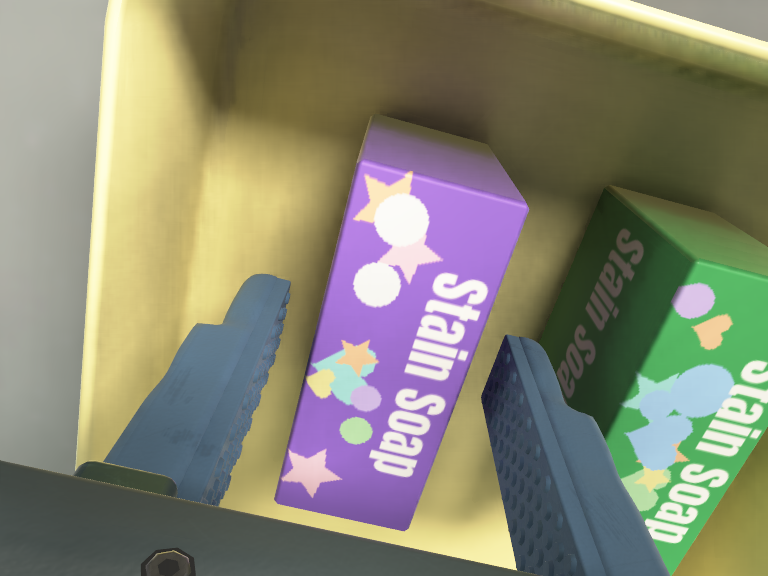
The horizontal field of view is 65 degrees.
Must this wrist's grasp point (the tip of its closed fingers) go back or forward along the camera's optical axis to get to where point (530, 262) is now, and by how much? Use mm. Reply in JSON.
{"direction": "forward", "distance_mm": 35}

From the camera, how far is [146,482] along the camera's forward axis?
75 millimetres

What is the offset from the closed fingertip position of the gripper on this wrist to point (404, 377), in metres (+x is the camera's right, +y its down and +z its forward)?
(0.003, 0.007, -0.018)

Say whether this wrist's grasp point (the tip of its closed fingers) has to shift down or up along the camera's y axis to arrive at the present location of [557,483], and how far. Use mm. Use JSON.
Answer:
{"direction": "down", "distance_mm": 20}

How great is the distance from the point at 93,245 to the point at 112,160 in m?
0.017

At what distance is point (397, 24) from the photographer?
161mm

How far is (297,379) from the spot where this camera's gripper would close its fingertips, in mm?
66

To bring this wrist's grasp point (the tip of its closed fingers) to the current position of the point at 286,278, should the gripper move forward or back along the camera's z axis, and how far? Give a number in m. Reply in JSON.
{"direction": "forward", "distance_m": 0.040}

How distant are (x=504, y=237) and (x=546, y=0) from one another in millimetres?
43

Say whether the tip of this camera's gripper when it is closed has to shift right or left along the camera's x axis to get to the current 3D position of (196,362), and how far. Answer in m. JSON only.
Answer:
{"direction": "left", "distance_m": 0.034}

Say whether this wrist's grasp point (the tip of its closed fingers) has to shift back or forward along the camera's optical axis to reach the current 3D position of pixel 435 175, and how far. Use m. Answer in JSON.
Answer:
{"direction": "back", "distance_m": 0.034}

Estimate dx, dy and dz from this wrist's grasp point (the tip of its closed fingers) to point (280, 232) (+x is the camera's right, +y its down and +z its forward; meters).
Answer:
(-0.033, -0.030, 0.033)

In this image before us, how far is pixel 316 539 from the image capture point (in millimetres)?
62

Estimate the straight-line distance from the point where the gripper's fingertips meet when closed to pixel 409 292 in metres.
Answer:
0.029

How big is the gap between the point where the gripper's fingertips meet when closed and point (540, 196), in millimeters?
66

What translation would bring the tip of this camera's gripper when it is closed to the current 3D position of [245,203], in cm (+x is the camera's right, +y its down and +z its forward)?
(-4.3, -3.9, 3.0)

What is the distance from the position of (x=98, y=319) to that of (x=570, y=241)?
0.132 metres

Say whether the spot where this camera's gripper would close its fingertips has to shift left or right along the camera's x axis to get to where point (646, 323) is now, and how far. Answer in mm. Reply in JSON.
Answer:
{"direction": "right", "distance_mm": 57}

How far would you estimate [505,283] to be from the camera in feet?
0.626

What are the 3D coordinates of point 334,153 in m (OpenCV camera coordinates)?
(-0.014, -0.039, 0.175)
